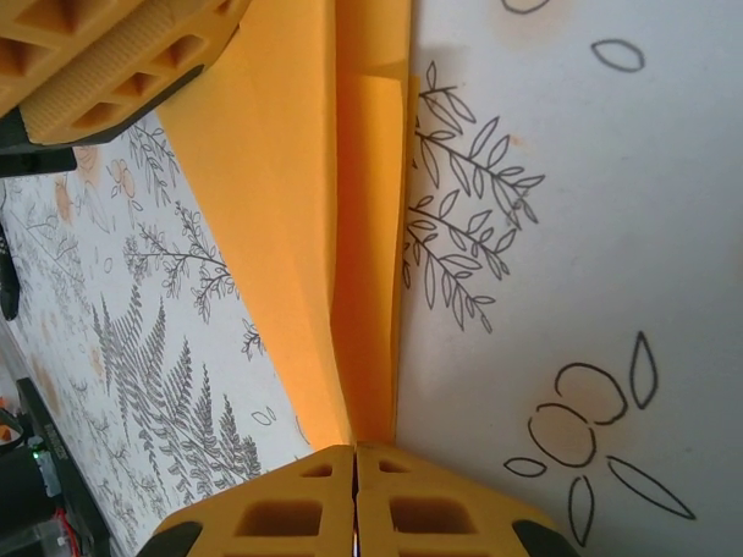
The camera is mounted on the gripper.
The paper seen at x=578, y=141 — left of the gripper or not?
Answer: no
